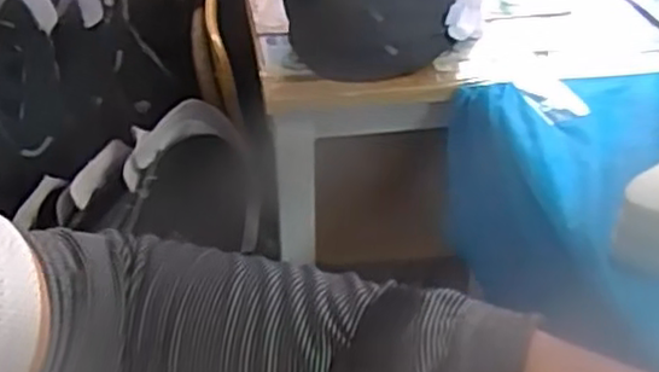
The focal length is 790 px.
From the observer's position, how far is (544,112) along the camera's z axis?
75.5 cm

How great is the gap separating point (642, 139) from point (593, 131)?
45mm

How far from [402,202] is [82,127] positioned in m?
0.38

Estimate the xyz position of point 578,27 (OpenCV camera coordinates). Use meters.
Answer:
(0.301, -0.191, 0.933)

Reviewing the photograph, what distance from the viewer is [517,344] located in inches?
12.61

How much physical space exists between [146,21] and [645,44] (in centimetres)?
65.0

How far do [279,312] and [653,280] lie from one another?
33.8 centimetres

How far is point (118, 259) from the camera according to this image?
39.4cm

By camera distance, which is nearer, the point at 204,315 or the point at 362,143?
the point at 204,315

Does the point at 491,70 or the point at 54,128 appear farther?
the point at 54,128

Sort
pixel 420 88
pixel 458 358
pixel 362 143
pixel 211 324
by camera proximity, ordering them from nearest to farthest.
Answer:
1. pixel 458 358
2. pixel 211 324
3. pixel 420 88
4. pixel 362 143

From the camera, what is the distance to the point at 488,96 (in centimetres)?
79.6

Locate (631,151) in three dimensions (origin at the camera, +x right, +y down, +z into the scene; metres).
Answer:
(0.267, -0.030, 0.689)

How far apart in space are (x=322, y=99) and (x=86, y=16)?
37.2 cm

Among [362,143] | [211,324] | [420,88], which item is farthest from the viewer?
[362,143]

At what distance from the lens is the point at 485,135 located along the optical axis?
31.85 inches

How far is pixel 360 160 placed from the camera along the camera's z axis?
93.1 centimetres

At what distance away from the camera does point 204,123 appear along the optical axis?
93.3 cm

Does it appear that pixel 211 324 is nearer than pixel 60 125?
Yes

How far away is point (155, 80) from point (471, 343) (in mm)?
706

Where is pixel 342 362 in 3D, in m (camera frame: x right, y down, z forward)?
(0.006, 0.074, 0.341)

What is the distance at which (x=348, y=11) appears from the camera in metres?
0.75

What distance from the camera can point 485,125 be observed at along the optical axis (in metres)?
0.80
